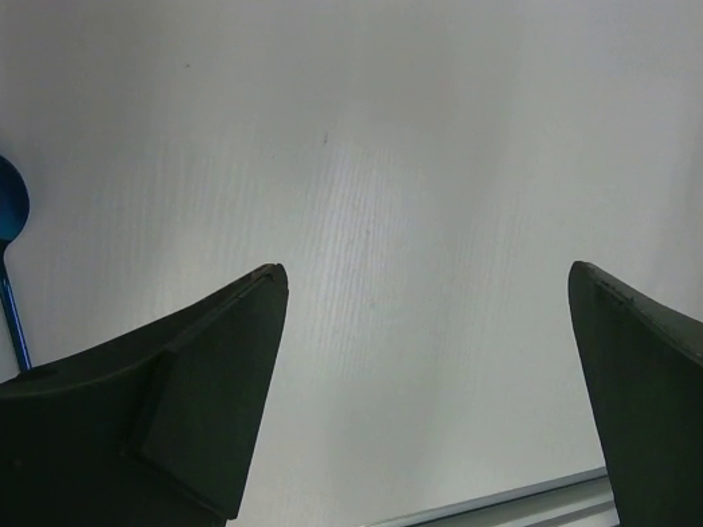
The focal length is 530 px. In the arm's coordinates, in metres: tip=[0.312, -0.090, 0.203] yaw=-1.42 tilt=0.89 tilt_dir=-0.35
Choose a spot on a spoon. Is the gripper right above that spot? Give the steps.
Spoon: at (7, 199)
Where the gripper would land: (269, 207)
Offset right in the image ≈ -0.121 m
Offset up in the image ≈ 0.013 m
Image right, in the arm's axes = (cos(yaw), sin(yaw)) = (cos(-1.42), sin(-1.42)) = (0.150, -0.989)
Image up, in the arm's axes = (-sin(yaw), cos(yaw)) = (0.989, 0.150)
Move = offset right × image right + offset up × image up = -0.121 × (0.150, -0.989) + 0.013 × (0.989, 0.150) = (-0.005, 0.122) m
Goal = tip + move = (0.312, -0.090) + (-0.005, 0.122) = (0.307, 0.032) m
Length of the move = √((-0.005)² + 0.122²) = 0.122 m
Lined up (within 0.02 m)? 0.122 ≥ 0.02, so no
